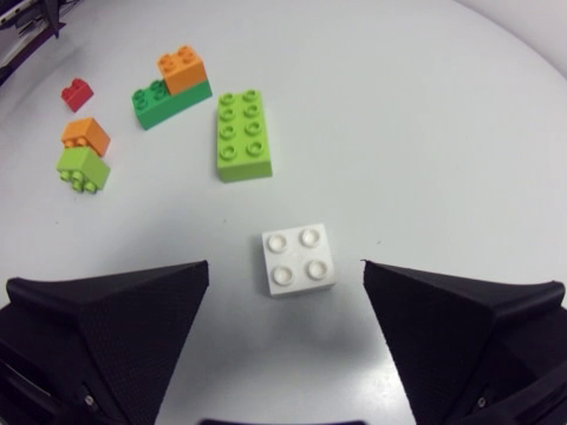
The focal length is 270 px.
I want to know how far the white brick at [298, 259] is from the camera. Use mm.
127mm.
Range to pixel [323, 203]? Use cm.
15.8cm.
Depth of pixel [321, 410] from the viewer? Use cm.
11.0cm.
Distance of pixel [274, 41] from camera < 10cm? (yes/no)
No.
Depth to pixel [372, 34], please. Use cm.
24.0cm.
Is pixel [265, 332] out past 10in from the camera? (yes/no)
No.
